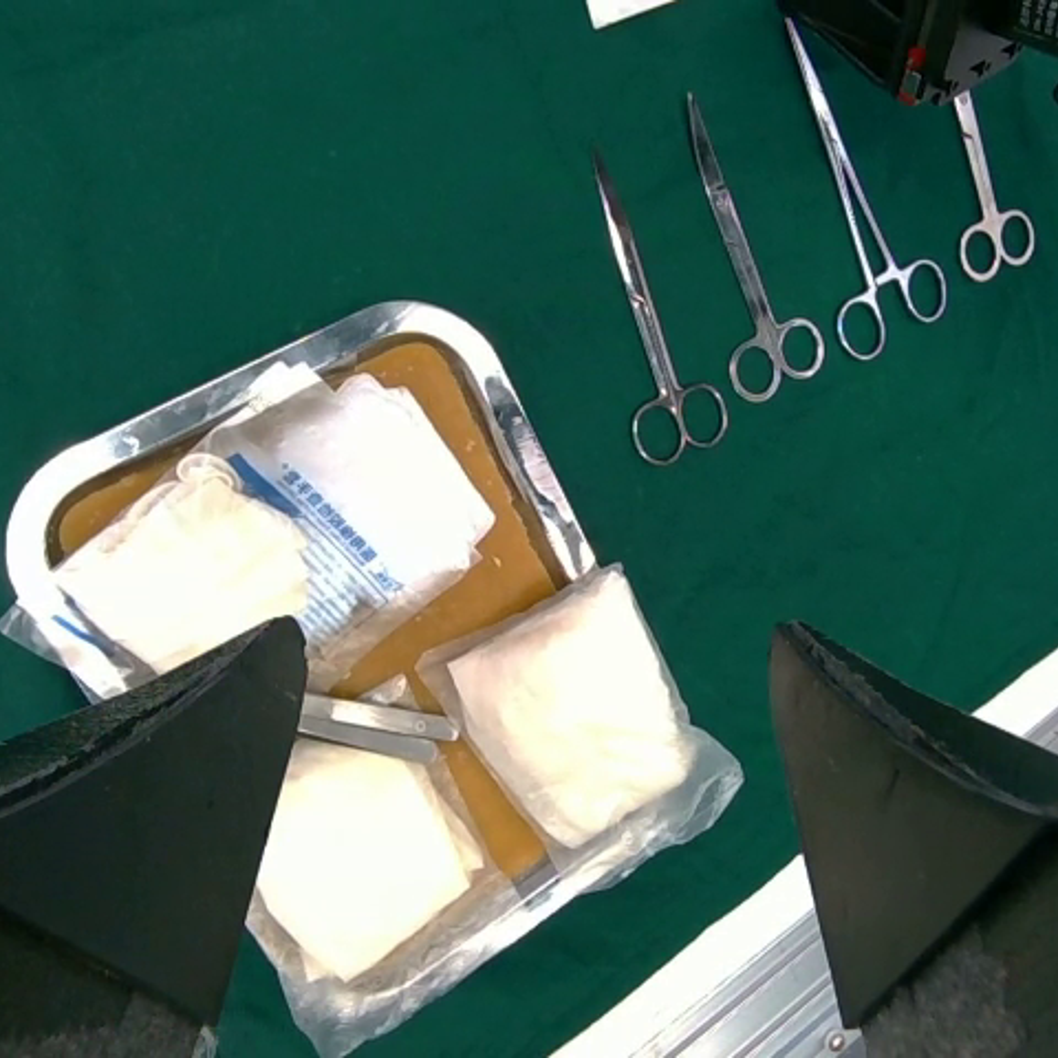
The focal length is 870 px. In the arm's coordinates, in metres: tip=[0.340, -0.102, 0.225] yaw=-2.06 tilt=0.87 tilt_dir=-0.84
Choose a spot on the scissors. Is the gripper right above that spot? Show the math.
Scissors: at (772, 331)
Going straight down, the gripper lands at: (368, 544)
Offset right in the image ≈ 0.190 m
Offset up in the image ≈ 0.093 m
Image right, in the arm's axes = (cos(yaw), sin(yaw)) = (cos(-2.06), sin(-2.06)) = (-0.470, -0.883)
Image up, in the arm's axes = (-sin(yaw), cos(yaw)) = (0.883, -0.470)
Move = offset right × image right + offset up × image up = 0.190 × (-0.470, -0.883) + 0.093 × (0.883, -0.470) = (-0.007, -0.211) m
Goal = tip + move = (0.340, -0.102) + (-0.007, -0.211) = (0.333, -0.313) m
Length of the move = √((-0.007)² + (-0.211)²) = 0.211 m
Lined up (within 0.02 m)? 0.211 ≥ 0.02, so no
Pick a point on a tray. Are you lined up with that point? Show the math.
Tray: at (419, 347)
Going straight down, the gripper lands at: (368, 544)
Offset right in the image ≈ 0.023 m
Offset up in the image ≈ 0.076 m
Image right, in the arm's axes = (cos(yaw), sin(yaw)) = (cos(-2.06), sin(-2.06)) = (-0.470, -0.883)
Image up, in the arm's axes = (-sin(yaw), cos(yaw)) = (0.883, -0.470)
Move = offset right × image right + offset up × image up = 0.023 × (-0.470, -0.883) + 0.076 × (0.883, -0.470) = (0.056, -0.056) m
Goal = tip + move = (0.340, -0.102) + (0.056, -0.056) = (0.396, -0.158) m
Length of the move = √(0.056² + (-0.056)²) = 0.079 m
Lined up (within 0.02 m)? 0.079 ≥ 0.02, so no
